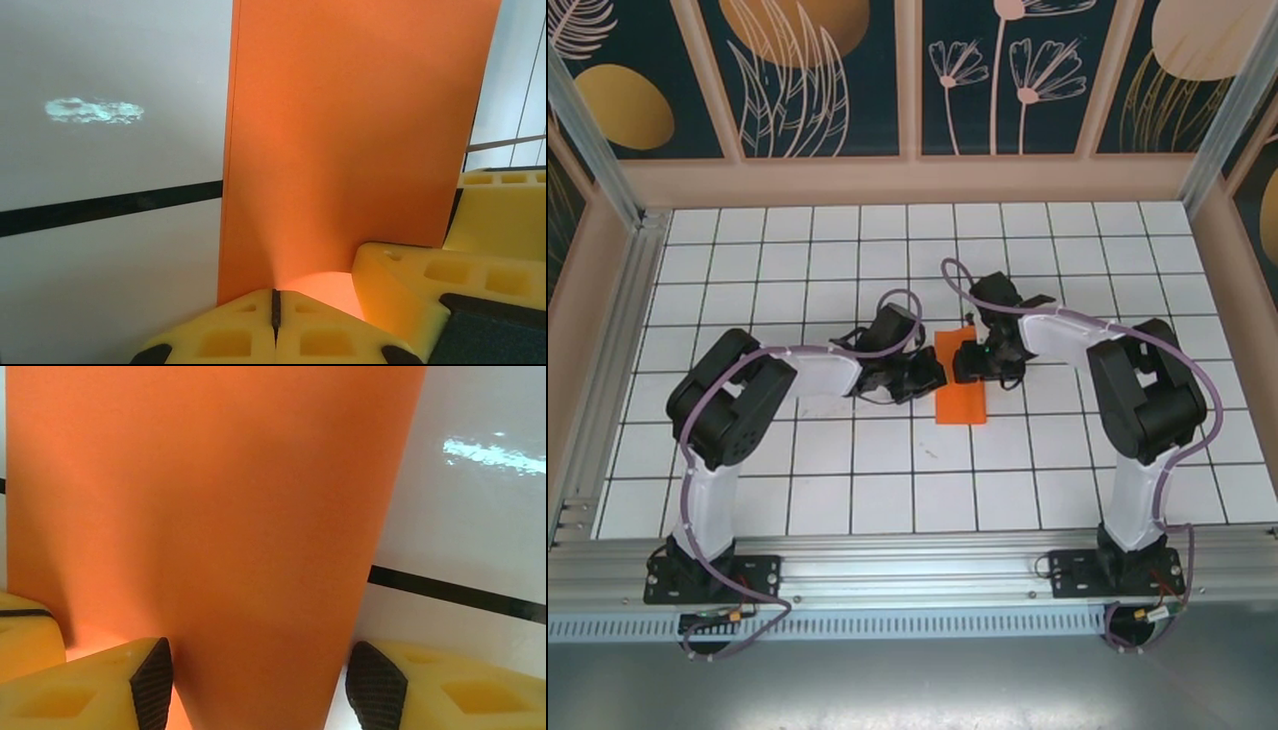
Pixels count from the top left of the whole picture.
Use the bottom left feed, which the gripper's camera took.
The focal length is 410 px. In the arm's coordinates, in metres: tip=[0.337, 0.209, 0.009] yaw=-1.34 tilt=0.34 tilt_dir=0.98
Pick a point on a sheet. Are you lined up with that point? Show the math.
Sheet: pixel (215, 426)
Going straight down, the gripper lands at: (267, 657)
Error right in the image: about -0.009 m
Error up in the image: about 0.052 m
Image right, in the arm's axes = (cos(yaw), sin(yaw)) = (cos(-1.34), sin(-1.34)) = (0.229, -0.973)
Image up, in the arm's axes = (-sin(yaw), cos(yaw)) = (0.973, 0.229)
Move = error right * image right + error up * image up = -0.009 * (0.229, -0.973) + 0.052 * (0.973, 0.229) = (0.049, 0.021) m
Target = tip + move = (0.337, 0.209) + (0.049, 0.021) = (0.386, 0.230) m
Length of the move = sqrt(0.049^2 + 0.021^2) = 0.053 m
Lined up (within 0.02 m)? 0.053 >= 0.02, so no
